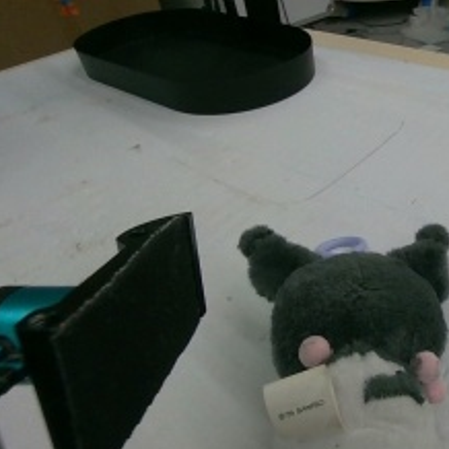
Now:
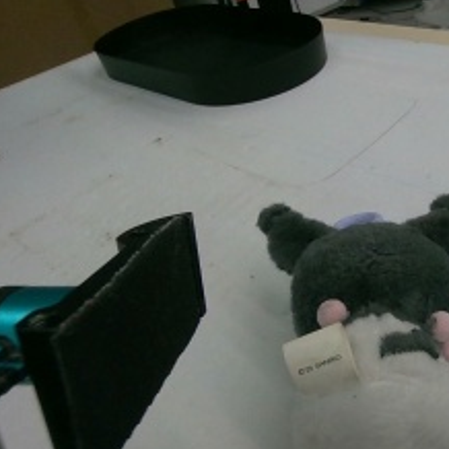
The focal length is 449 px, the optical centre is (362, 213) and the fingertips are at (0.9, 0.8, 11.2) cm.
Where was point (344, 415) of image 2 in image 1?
out of view
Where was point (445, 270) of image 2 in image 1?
[431, 307]
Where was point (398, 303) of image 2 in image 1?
[383, 342]
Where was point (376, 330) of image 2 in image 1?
[360, 372]
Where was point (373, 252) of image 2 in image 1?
[359, 286]
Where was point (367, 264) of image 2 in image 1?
[353, 299]
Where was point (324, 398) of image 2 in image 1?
[304, 444]
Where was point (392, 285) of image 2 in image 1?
[377, 322]
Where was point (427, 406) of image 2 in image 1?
out of view
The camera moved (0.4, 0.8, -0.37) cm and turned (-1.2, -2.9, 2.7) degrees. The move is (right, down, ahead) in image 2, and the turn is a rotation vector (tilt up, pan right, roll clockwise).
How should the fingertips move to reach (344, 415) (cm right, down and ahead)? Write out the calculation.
Same point in image 1: out of view, so can't triangulate
Depth by eye ~ 11.8 cm
Right of the camera = (x - centre x) * depth / focal length = (344 - 362) * 11.8 / 449 = -0.5 cm
Down from the camera = (y - centre y) * depth / focal length = (415 - 213) * 11.8 / 449 = 5.3 cm
Offset = (right, down, depth) - fingertips = (-0.5, 5.3, 11.8) - (0.9, 0.8, 11.2) = (-1.4, 4.5, 0.6) cm
Between the fingers? no
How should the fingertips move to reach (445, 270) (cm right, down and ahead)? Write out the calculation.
Same point in image 1: (431, 307)
Lens distortion: small
Without the rotation = (431, 307) rotated by (1.2, 2.9, -2.7) degrees = (458, 294)
Parallax in y = 294 - 270 = 24 px
Pixels from centre = 294 - 213 = 81 px
Depth = (focal length * move down - pixels from centre * move ahead) / parallax = (449 * 0.8 - 81 * (-0.37)) / 24 = (359.2 - (-29.97)) / 24 = 389.17 / 24 = 16.2 cm
Right of the camera = (x - centre x) * depth / focal length = (445 - 362) * 16.2 / 449 = 3.0 cm
Down from the camera = (y - centre y) * depth / focal length = (270 - 213) * 16.2 / 449 = 2.1 cm
Offset = (right, down, depth) - fingertips = (3.0, 2.1, 16.2) - (0.9, 0.8, 11.2) = (2.1, 1.3, 5.0) cm
Between the fingers? no
